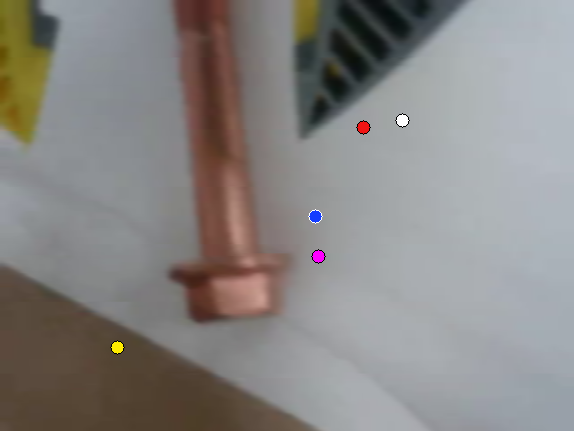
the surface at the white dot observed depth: 15.2 cm.
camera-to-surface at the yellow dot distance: 12.9 cm.
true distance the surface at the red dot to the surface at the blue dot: 3.8 cm.
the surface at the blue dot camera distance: 15.0 cm.
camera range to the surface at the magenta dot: 14.8 cm.
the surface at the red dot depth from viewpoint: 15.3 cm.
